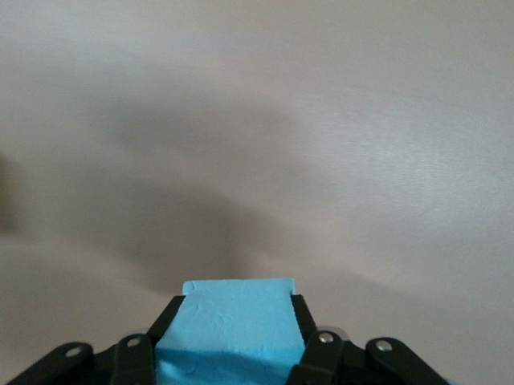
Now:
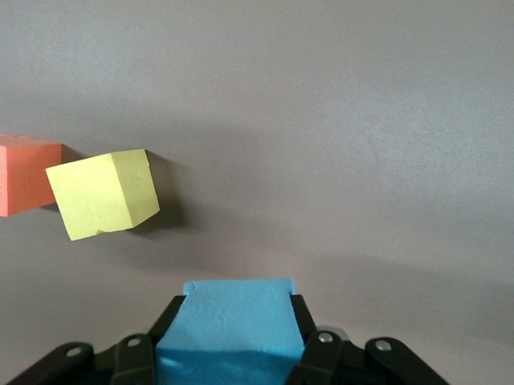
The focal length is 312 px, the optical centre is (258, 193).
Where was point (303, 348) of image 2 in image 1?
on the gripper
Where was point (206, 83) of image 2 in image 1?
[40, 66]
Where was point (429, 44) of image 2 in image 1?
[307, 63]
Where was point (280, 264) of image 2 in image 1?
[117, 295]
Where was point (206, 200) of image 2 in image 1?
[35, 208]
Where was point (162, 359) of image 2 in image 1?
on the gripper
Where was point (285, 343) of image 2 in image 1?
moved
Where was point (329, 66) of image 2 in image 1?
[188, 71]
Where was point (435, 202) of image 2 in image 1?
[299, 252]
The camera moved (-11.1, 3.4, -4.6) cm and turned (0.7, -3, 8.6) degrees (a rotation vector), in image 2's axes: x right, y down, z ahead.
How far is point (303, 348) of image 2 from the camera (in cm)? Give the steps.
In image 1: it moves with the camera, so can't triangulate
Estimated depth ≈ 11.2 cm
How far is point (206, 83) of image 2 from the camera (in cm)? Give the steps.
In image 1: (40, 66)
Lens distortion: small
Corrected for the turn = (40, 66) rotated by (-0.7, 3, -8.6) degrees = (49, 106)
Parallax in x = 49 - 206 = -157 px
Pixels from centre = 49 - 258 = -209 px
Depth = (focal length * move right - pixels from centre * move ahead) / parallax = (312 * (-11.1) - (-209) * (-4.6)) / (-157) = (-3463.2 - 961.4) / (-157) = -4424.6 / (-157) = 28.2 cm
